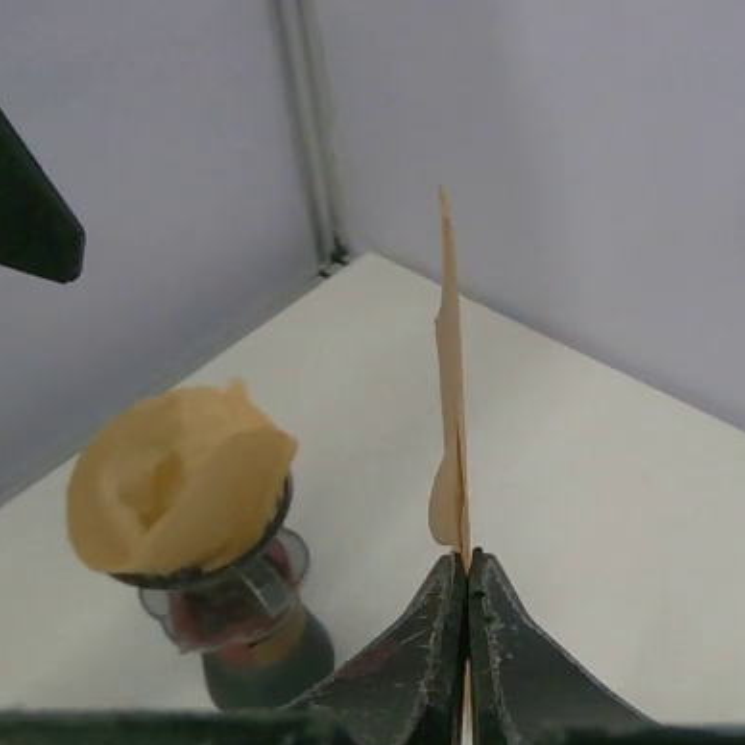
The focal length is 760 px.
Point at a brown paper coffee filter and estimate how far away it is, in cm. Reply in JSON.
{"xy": [148, 471], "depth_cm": 39.7}
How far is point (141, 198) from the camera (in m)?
0.69
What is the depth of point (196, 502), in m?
0.35
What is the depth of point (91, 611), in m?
0.57
